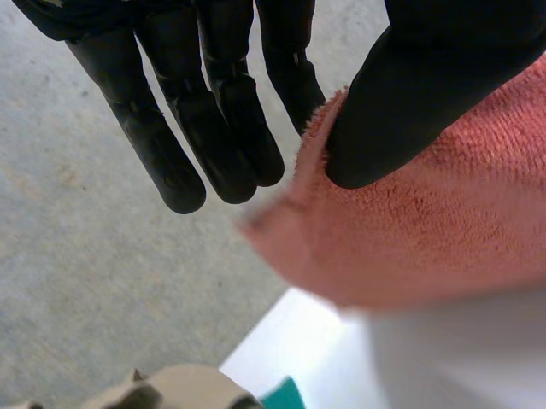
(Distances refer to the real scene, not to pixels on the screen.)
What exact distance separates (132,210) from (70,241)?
0.107 m

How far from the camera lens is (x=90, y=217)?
21.56 inches

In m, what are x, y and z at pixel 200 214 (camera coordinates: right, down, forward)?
(-0.128, 0.018, 0.591)

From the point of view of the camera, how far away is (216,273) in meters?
0.592

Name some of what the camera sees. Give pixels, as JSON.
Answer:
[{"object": "orange towel", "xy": [426, 230]}]

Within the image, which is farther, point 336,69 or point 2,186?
point 336,69

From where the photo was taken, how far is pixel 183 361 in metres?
0.570

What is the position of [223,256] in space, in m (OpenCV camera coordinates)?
(-0.088, 0.093, 0.597)

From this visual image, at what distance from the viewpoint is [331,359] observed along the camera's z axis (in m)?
0.350

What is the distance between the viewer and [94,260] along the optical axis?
0.546 metres

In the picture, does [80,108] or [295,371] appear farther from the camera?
[80,108]

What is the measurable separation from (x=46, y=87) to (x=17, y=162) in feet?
0.428

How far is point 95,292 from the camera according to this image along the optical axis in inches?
21.40

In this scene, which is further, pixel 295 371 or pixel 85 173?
pixel 85 173

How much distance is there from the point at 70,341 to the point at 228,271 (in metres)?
0.274

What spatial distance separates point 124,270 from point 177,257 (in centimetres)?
8.7

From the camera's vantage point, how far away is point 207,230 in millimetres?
593

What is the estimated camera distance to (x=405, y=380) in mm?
260
